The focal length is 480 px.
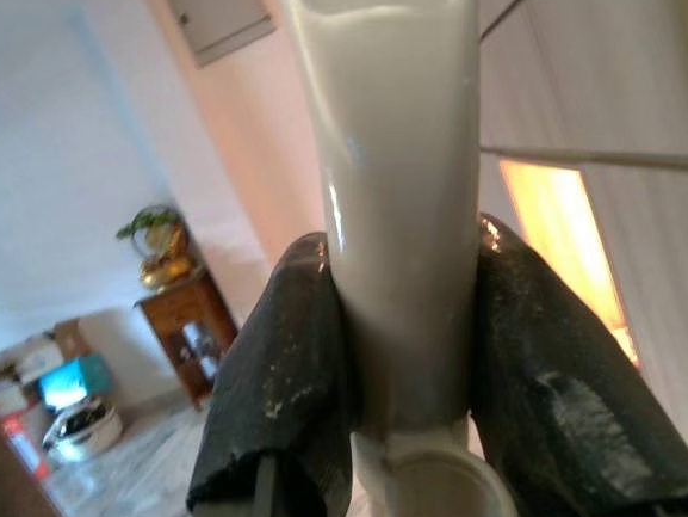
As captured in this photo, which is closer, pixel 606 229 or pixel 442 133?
pixel 442 133

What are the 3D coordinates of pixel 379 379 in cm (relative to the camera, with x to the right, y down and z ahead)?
(0.5, 1.8, 7.1)

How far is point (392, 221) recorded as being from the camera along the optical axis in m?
0.062

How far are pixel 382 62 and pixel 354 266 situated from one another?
0.026 m

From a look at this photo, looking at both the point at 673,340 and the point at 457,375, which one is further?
the point at 673,340

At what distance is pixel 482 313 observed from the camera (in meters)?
0.066

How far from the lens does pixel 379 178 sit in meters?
0.061

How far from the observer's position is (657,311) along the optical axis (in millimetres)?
873

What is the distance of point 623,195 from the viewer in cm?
83.2

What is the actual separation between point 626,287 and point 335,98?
42.64 inches

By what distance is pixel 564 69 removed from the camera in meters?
0.864

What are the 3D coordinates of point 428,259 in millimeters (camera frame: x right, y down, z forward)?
(11, 0, 63)

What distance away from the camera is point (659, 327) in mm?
888

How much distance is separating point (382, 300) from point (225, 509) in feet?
0.144

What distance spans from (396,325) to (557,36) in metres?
0.953

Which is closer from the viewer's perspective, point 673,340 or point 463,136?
point 463,136

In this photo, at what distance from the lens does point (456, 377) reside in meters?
0.070

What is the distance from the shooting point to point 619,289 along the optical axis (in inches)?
40.26

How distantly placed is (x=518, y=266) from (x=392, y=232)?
19 millimetres

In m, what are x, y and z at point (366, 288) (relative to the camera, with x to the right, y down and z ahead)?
(0.003, 0.004, 0.066)
